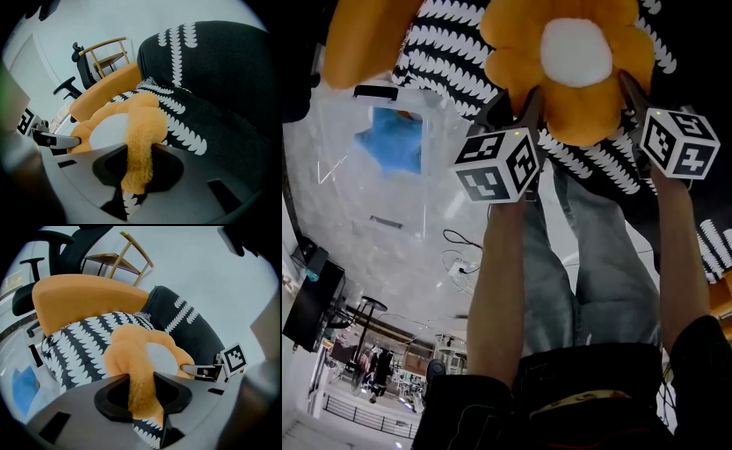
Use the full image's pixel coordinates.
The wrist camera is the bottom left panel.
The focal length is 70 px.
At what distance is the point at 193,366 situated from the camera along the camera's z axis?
14.8 cm

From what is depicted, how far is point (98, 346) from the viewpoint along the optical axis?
177 mm

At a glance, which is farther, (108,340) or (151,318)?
(151,318)

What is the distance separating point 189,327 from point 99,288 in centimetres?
50.8

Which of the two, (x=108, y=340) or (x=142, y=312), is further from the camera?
(x=142, y=312)

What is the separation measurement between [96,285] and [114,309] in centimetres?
13.1

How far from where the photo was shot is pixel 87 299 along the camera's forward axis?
6.13 inches

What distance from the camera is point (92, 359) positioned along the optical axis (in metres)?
0.145

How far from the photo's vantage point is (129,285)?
282 millimetres

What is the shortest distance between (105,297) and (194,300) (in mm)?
554

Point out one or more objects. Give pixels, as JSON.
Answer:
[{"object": "black office chair", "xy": [65, 247]}, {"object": "wooden chair", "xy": [118, 258]}]

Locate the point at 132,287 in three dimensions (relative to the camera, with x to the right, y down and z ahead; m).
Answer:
(-0.044, -0.261, 0.293)

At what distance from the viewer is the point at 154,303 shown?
1.412 feet

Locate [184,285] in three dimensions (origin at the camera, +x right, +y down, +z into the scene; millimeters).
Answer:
(319, -388, 354)

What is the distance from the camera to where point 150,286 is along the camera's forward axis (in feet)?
1.587

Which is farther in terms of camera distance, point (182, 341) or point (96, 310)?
point (182, 341)

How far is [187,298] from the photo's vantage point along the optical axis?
0.382 meters

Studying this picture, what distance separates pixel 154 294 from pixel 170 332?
29.0cm
